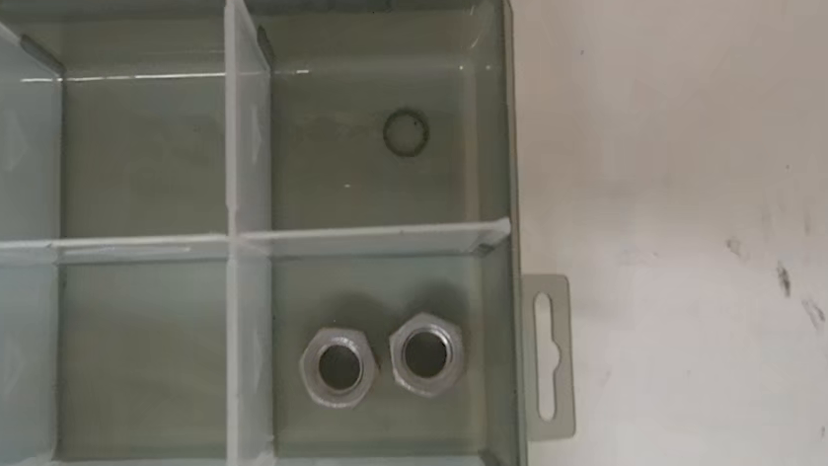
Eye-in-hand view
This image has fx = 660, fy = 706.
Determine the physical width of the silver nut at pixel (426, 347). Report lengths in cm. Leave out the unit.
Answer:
2.3
